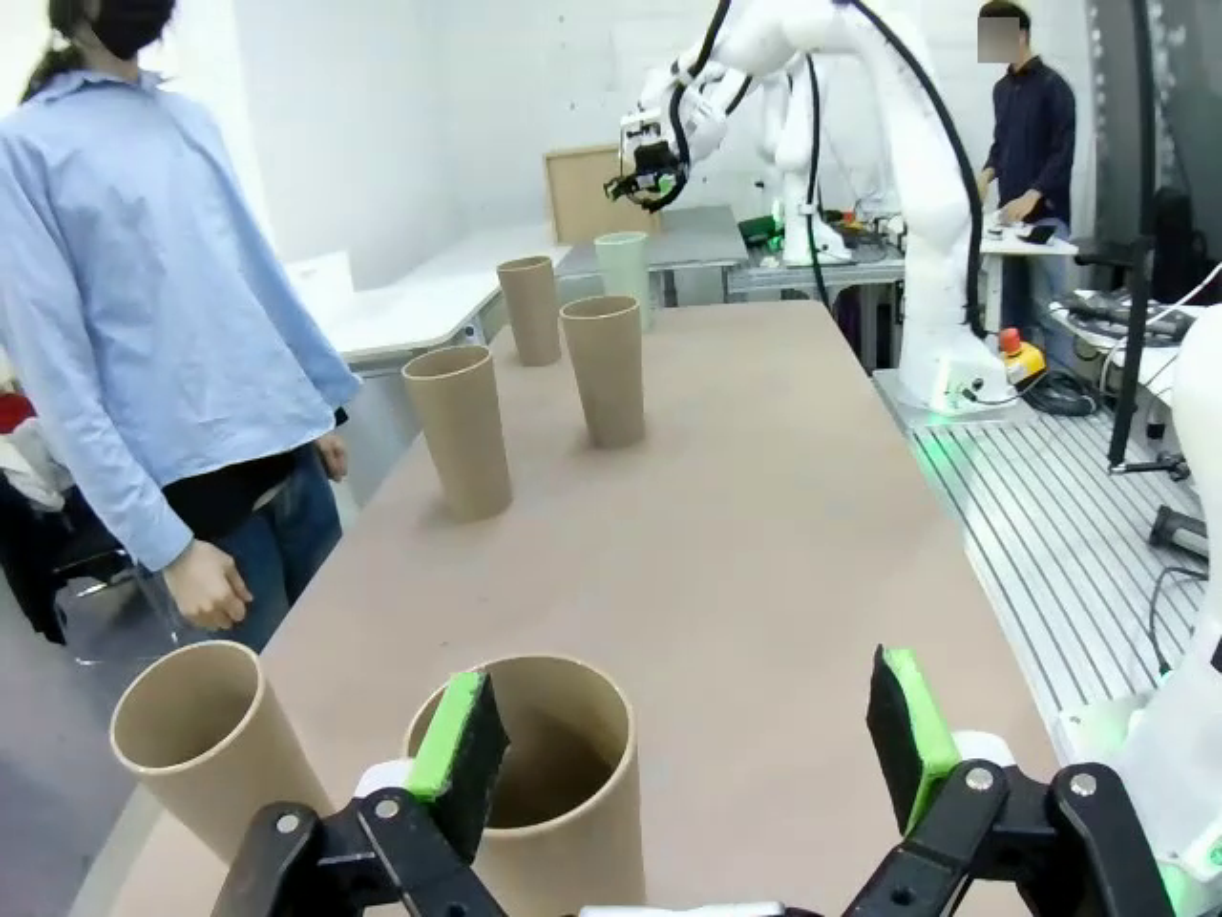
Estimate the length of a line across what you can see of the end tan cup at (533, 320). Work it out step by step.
Physical span: about 17.2 cm
Edge pixels: (523, 258), (541, 366)
Span in the image = sqrt((541 - 523)^2 + (366 - 258)^2) = 109 px
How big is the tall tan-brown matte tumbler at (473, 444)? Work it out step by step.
Physical span: about 17.8 cm
Edge pixels: (441, 348), (497, 515)
Span in the image = sqrt((497 - 441)^2 + (515 - 348)^2) = 176 px
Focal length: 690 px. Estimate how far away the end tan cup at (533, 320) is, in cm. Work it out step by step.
Distance = focal length * physical span / span in the image = 690 * 17.2 / 109 = 108.9 cm
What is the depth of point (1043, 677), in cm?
56.2
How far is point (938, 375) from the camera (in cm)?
103.5
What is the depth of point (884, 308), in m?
2.408
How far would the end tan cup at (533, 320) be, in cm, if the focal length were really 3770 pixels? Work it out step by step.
Distance = focal length * physical span / span in the image = 3770 * 17.2 / 109 = 594.9 cm
